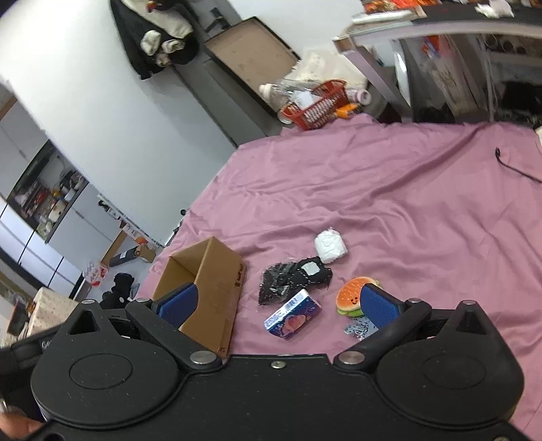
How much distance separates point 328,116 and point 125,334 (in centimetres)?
72.3

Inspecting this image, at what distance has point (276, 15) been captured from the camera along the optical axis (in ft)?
2.616

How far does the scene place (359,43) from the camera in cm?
40.6

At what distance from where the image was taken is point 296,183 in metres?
0.551

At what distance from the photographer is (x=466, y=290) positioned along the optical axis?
0.227m

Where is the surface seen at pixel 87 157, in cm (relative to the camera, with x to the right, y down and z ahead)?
(-114.3, -39.8, 116.0)

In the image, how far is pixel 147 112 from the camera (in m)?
1.356

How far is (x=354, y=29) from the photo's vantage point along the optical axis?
41.1 centimetres

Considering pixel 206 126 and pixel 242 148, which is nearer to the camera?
pixel 242 148

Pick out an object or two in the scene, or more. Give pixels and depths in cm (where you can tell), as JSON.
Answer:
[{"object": "burger plush", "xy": [354, 297]}, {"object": "open cardboard box", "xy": [210, 271], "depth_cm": 39.0}, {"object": "black sequined pouch", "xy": [291, 275], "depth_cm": 36.6}, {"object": "black cable", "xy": [527, 175]}, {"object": "red basket", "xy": [318, 108], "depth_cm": 66.2}, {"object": "blue tissue pack", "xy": [292, 314], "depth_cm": 30.3}]

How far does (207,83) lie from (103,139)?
747 mm

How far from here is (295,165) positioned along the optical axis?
1.961 feet

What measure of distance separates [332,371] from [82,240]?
2.849 m

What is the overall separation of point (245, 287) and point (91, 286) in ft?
8.854

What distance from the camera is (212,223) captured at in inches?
25.84

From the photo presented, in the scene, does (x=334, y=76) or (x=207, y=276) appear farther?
(x=334, y=76)

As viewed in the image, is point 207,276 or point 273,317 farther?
point 207,276

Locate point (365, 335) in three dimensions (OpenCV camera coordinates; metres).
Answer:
(0.102, 0.130, 0.262)
